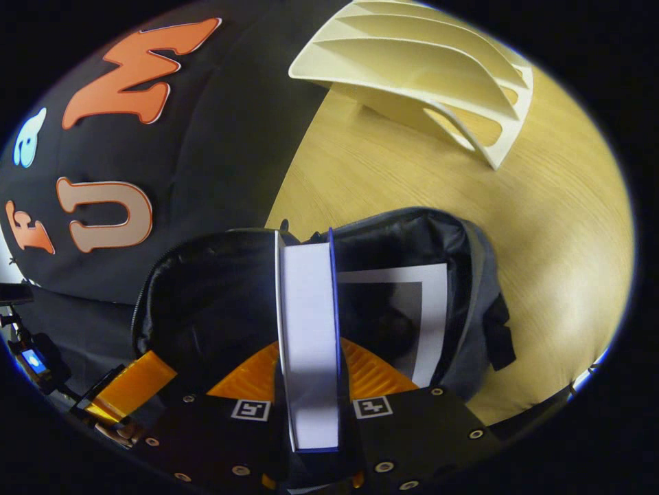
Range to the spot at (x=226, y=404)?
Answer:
5.5 cm, roughly.
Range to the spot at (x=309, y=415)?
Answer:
9.1 cm, roughly.
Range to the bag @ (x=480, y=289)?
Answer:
16.4 cm, roughly.
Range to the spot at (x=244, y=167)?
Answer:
52.7 cm, roughly.
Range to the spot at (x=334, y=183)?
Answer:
42.4 cm, roughly.
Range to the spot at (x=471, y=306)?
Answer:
16.1 cm, roughly.
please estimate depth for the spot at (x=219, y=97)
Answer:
The camera is 33.4 cm from the spot at (x=219, y=97).
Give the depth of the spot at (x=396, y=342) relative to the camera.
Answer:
It's 21.4 cm away.
